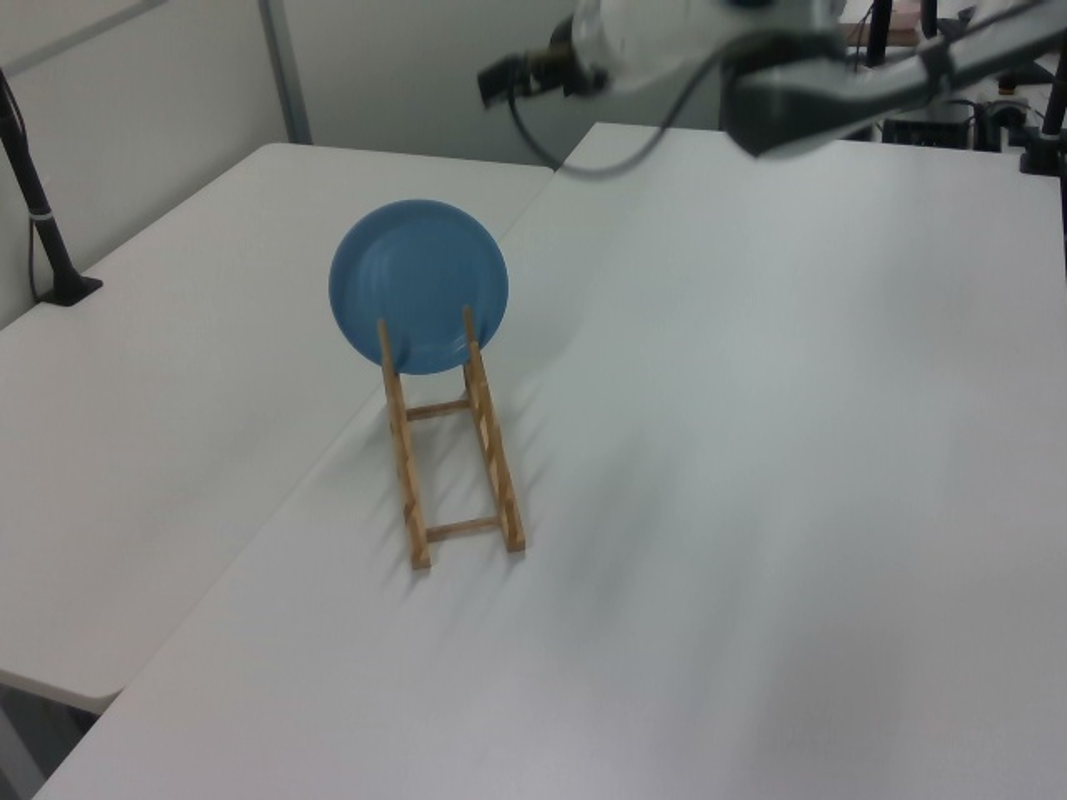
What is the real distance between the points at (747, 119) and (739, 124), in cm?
1.0
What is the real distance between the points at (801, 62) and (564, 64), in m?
0.206
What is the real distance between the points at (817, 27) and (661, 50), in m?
0.126
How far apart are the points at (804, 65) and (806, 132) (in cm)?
5.0
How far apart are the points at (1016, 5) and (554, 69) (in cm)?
36.8
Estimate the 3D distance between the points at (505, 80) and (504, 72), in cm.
0.7
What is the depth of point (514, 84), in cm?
90.4
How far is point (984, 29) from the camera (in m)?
0.772
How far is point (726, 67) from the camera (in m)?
0.822
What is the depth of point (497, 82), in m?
0.920
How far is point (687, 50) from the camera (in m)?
0.750
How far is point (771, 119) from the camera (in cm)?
79.6
